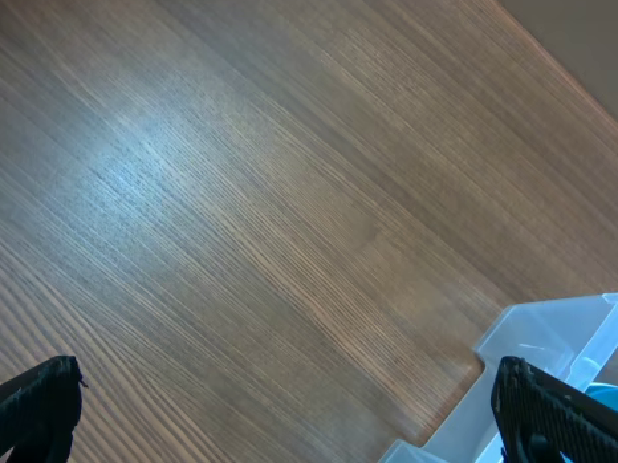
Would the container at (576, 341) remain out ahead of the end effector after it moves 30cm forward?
No.
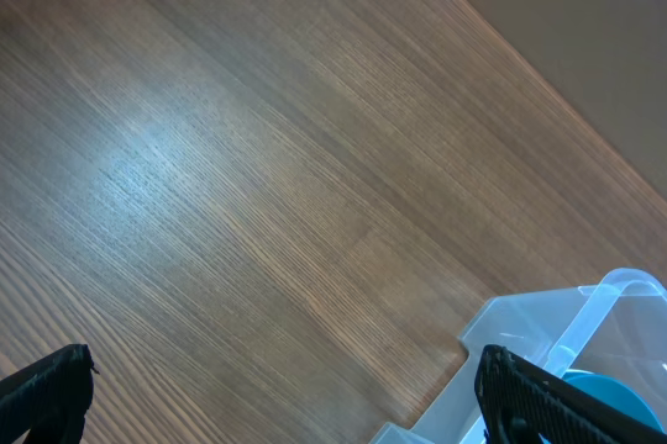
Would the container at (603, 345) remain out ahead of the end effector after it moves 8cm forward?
Yes.
